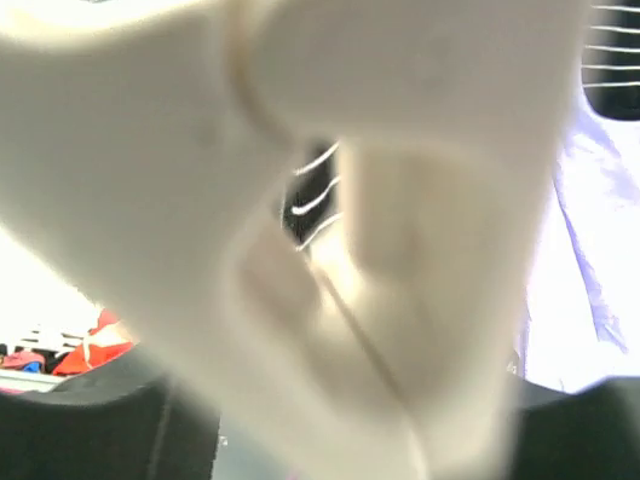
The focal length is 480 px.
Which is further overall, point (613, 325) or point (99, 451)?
point (613, 325)

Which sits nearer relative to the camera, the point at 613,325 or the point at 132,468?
the point at 132,468

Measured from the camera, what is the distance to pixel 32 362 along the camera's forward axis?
1810mm

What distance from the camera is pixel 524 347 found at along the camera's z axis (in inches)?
15.51

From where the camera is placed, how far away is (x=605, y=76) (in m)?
0.35

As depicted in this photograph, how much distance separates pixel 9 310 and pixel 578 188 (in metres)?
2.26

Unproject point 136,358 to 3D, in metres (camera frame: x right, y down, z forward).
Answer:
(-0.035, 0.023, 0.090)

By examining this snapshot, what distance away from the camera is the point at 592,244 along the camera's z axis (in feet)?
1.34

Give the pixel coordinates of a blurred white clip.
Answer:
(378, 244)

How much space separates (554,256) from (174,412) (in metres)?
0.38

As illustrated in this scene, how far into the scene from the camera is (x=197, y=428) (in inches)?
4.22

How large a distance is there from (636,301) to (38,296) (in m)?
2.31

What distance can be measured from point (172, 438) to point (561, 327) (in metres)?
0.40

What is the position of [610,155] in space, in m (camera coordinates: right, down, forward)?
(0.235, -0.069, 0.388)

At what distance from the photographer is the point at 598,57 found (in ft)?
1.15

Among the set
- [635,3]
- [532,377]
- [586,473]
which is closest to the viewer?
[586,473]

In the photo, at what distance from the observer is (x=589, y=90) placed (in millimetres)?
361

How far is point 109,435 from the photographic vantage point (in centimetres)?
6.0
